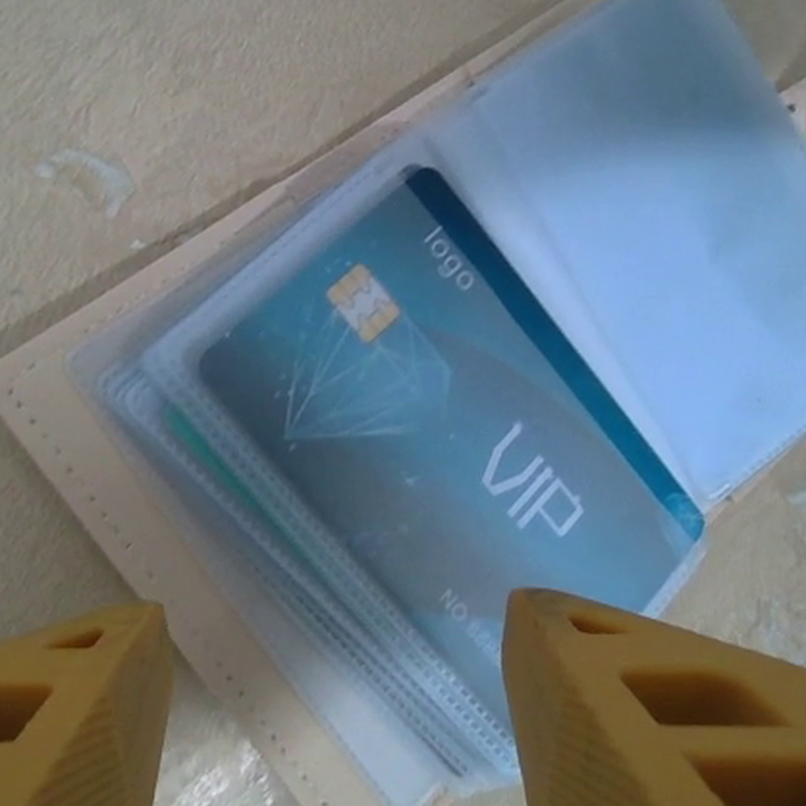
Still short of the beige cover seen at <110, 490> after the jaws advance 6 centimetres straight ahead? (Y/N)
N
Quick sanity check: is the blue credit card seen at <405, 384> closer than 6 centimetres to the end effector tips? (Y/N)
Y
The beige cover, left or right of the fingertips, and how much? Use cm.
left: 3.5 centimetres
